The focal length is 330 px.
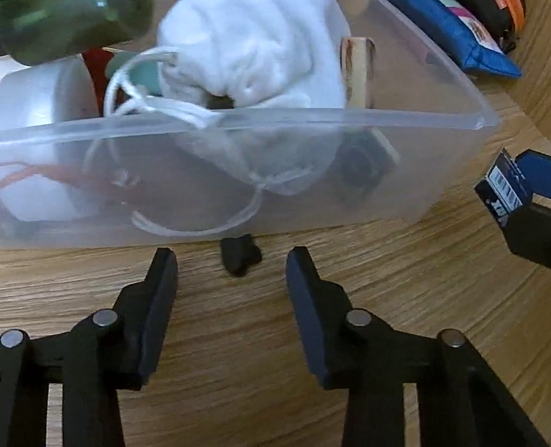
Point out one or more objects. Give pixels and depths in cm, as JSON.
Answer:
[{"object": "white drawstring bag", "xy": [260, 45], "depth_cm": 8.3}, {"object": "green bottle", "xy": [75, 8], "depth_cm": 6.9}, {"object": "white roll", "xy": [38, 108], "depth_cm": 7.8}, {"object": "box", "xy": [498, 184], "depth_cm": 9.6}, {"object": "bin", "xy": [176, 129], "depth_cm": 7.1}]

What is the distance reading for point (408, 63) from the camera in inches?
5.57

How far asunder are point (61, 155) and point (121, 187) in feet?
0.075

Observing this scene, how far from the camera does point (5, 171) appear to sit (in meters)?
0.068

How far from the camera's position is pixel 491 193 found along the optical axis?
9.5 centimetres

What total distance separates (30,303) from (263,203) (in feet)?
0.351

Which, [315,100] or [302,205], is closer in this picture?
[315,100]

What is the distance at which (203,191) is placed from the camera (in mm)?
101

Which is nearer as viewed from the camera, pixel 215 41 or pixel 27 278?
pixel 215 41

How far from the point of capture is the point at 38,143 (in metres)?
0.062

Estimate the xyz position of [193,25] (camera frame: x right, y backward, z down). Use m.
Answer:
(-0.024, -0.084, -0.061)

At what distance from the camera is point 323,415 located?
112mm

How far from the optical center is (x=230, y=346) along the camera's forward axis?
0.393 ft

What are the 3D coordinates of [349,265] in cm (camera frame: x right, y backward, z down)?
(3.5, -14.8, 2.0)

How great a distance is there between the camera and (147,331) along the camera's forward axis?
0.249 ft

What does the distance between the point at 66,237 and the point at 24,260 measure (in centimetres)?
3.0

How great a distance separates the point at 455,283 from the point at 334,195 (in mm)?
91

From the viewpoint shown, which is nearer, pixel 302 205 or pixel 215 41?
pixel 215 41
